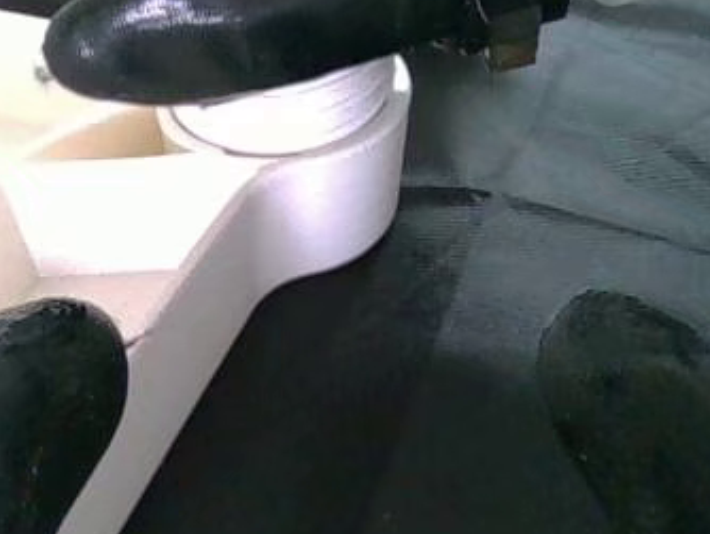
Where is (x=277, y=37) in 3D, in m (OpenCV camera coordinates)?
(-0.013, -0.036, 0.138)

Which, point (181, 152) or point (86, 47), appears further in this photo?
point (181, 152)

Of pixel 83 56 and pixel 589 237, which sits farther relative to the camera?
pixel 589 237

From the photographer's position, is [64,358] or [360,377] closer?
[64,358]

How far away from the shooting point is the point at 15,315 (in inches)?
3.39

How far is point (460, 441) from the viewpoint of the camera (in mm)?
203

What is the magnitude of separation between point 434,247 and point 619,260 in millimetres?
51

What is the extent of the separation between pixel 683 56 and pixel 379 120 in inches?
6.24

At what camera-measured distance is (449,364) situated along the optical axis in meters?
0.22

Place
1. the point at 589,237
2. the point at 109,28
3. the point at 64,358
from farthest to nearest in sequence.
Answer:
the point at 589,237 > the point at 109,28 > the point at 64,358

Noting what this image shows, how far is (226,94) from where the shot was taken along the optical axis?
0.490 ft

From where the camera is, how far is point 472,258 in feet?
0.82

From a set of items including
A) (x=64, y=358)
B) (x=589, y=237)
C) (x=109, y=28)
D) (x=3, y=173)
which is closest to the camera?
(x=64, y=358)

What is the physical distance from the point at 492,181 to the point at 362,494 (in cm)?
11.8

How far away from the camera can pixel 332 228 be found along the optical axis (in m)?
0.23

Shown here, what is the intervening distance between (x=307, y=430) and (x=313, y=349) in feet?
0.08

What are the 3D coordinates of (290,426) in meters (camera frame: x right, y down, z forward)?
(-0.016, 0.038, 0.206)

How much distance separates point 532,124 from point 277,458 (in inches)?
5.97

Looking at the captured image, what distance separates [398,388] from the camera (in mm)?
215

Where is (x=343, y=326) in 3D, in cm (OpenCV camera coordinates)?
(-0.4, 1.6, 23.0)

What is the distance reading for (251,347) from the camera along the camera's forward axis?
223 mm

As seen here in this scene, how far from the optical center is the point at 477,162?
0.28 metres

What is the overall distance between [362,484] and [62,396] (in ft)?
0.41
